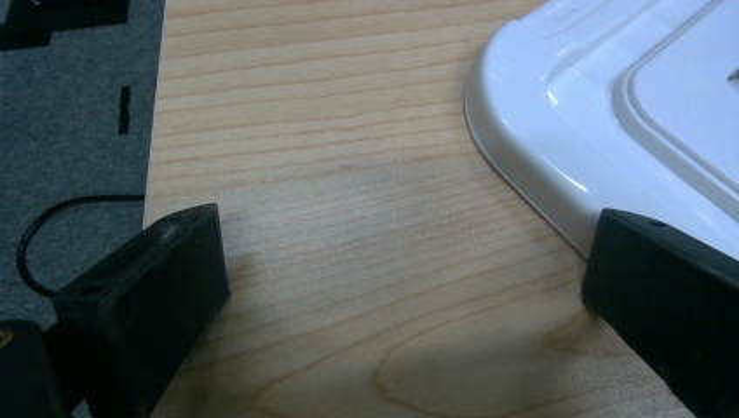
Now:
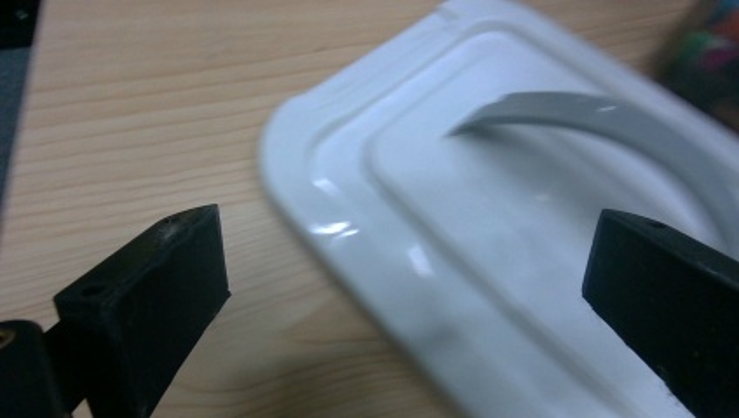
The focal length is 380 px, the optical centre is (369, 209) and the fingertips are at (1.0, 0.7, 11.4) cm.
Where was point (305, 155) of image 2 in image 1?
[542, 99]
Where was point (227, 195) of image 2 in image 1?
[430, 147]
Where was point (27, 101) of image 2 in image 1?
[163, 27]
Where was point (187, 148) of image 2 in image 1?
[368, 86]
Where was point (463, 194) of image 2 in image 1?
out of view
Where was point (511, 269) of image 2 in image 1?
out of view
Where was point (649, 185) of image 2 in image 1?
out of view
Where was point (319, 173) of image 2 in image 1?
[565, 121]
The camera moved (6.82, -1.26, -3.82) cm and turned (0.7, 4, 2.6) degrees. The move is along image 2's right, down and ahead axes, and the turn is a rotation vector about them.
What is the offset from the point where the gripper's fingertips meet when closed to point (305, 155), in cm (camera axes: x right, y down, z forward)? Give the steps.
In image 1: (542, 99)
Lens distortion: small
Corrected for the turn = (542, 99) rotated by (-0.7, -4, -2.6) degrees = (506, 100)
Shift in x = 506 − 305 = 201 px
Pixels from centre = 506 − 369 = 137 px
Depth = (focal length × move right − pixels from centre × move ahead) / shift = (380 × 6.82 − 137 × (-3.82)) / 201 = (2591.6 − (-523.34)) / 201 = 3114.94 / 201 = 15.5 cm
Right of the camera = (x − centre x) × depth / focal length = (305 − 369) × 15.5 / 380 = -2.6 cm
Down from the camera = (y − centre y) × depth / focal length = (155 − 209) × 15.5 / 380 = -2.2 cm
Offset = (right, down, depth) − fingertips = (-2.6, -2.2, 15.5) − (1.0, 0.7, 11.4) = (-3.6, -2.9, 4.1) cm
Between the fingers? no
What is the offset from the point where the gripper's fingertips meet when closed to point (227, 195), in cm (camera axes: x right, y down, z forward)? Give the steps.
In image 1: (430, 147)
Lens distortion: small
Corrected for the turn = (430, 147) rotated by (-0.7, -4, -2.6) degrees = (400, 150)
Shift in x = 400 − 227 = 173 px
Pixels from centre = 400 − 369 = 31 px
Depth = (focal length × move right − pixels from centre × move ahead) / shift = (380 × 6.82 − 31 × (-3.82)) / 173 = (2591.6 − (-118.42)) / 173 = 2710.02 / 173 = 15.7 cm
Right of the camera = (x − centre x) × depth / focal length = (227 − 369) × 15.7 / 380 = -5.9 cm
Down from the camera = (y − centre y) × depth / focal length = (195 − 209) × 15.7 / 380 = -0.6 cm
Offset = (right, down, depth) − fingertips = (-5.9, -0.6, 15.7) − (1.0, 0.7, 11.4) = (-6.9, -1.3, 4.3) cm
Between the fingers? no
